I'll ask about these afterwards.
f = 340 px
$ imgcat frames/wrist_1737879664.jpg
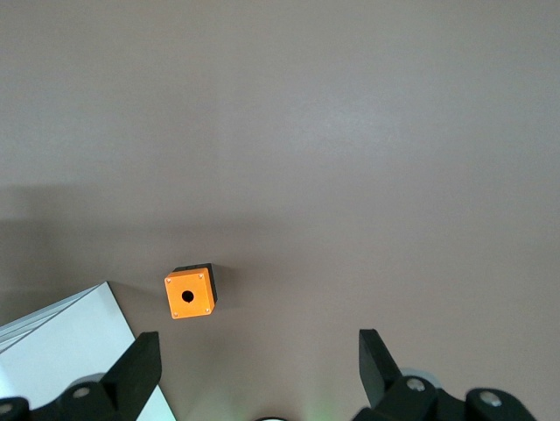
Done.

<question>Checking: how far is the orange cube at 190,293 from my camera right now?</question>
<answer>60.9 centimeters.</answer>
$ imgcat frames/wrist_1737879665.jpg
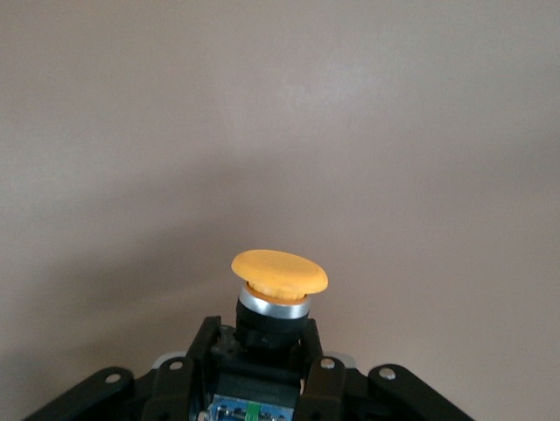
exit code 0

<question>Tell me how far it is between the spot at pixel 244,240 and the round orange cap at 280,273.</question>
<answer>32.9 centimeters.</answer>
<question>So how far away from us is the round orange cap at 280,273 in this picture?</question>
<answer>13.4 centimeters.</answer>
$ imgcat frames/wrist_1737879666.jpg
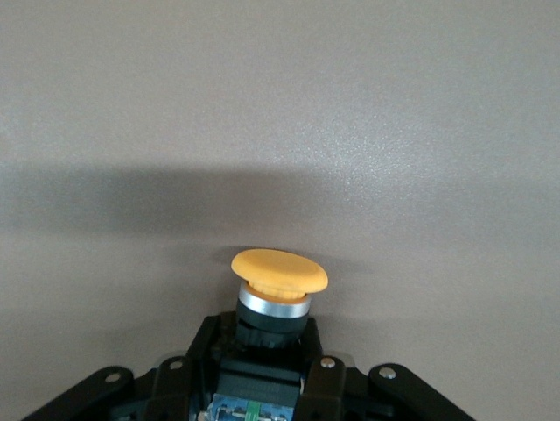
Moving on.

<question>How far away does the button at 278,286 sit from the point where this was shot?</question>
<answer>12.9 centimeters.</answer>
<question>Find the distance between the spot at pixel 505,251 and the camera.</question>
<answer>16.0 centimeters.</answer>
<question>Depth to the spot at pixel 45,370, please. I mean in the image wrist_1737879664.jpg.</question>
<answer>44.8 centimeters.</answer>
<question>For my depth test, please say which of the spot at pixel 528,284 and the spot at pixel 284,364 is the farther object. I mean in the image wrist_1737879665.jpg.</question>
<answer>The spot at pixel 528,284.</answer>
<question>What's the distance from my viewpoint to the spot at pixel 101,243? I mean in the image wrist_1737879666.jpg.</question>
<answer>15.4 centimeters.</answer>
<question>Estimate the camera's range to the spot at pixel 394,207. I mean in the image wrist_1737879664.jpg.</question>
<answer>63.5 centimeters.</answer>
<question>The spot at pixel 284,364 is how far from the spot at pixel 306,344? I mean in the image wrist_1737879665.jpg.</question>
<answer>1.2 centimeters.</answer>
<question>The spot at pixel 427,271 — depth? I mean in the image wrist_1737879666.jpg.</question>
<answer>16.0 centimeters.</answer>
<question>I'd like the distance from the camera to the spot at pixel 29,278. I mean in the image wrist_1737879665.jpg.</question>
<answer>46.2 centimeters.</answer>
